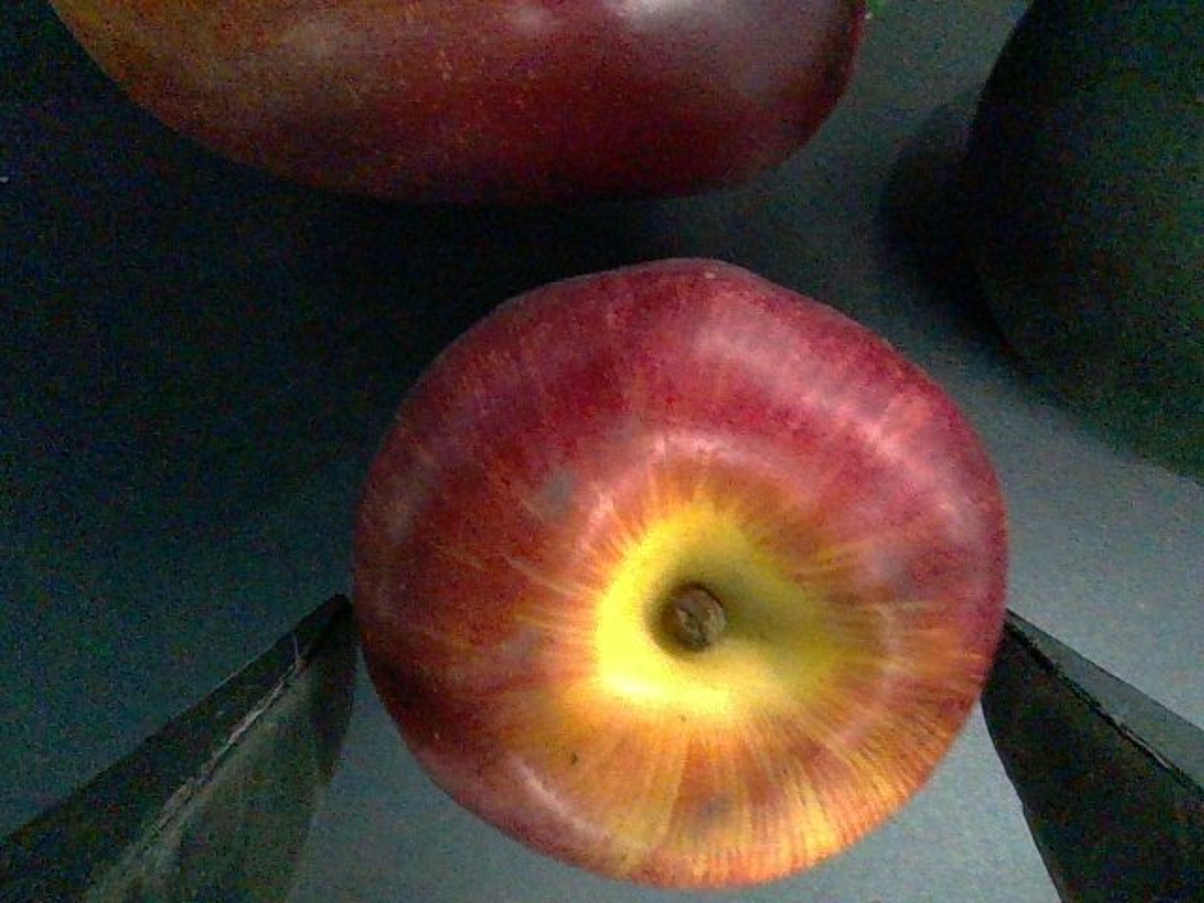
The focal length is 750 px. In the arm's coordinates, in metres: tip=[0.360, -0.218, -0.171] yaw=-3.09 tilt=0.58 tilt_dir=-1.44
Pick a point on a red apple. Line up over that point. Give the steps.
Red apple: at (678, 567)
Spot straight below the gripper: (660, 628)
Offset right in the image ~ 0.001 m
Offset up in the image ~ 0.011 m
Image right, in the arm's axes = (cos(yaw), sin(yaw)) = (cos(-3.09), sin(-3.09)) = (-0.999, -0.052)
Image up, in the arm's axes = (-sin(yaw), cos(yaw)) = (0.052, -0.999)
Move = offset right * image right + offset up * image up = 0.001 * (-0.999, -0.052) + 0.011 * (0.052, -0.999) = (0.000, -0.011) m
New position = tip + move = (0.360, -0.218) + (0.000, -0.011) = (0.360, -0.229) m
Distance to move = sqrt(0.000**2 + (-0.011)**2) = 0.011 m
Lined up before the move (within 0.02 m)? 0.011 < 0.02, so yes
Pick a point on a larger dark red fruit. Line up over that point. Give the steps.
Larger dark red fruit: at (473, 96)
Spot straight below the gripper: (660, 628)
Offset right in the image ~ -0.023 m
Offset up in the image ~ 0.062 m
Image right, in the arm's axes = (cos(yaw), sin(yaw)) = (cos(-3.09), sin(-3.09)) = (-0.999, -0.052)
Image up, in the arm's axes = (-sin(yaw), cos(yaw)) = (0.052, -0.999)
Move = offset right * image right + offset up * image up = -0.023 * (-0.999, -0.052) + 0.062 * (0.052, -0.999) = (0.026, -0.061) m
New position = tip + move = (0.360, -0.218) + (0.026, -0.061) = (0.386, -0.279) m
Distance to move = sqrt(0.026**2 + (-0.061)**2) = 0.066 m
Lined up before the move (within 0.02 m)? 0.066 >= 0.02, so no
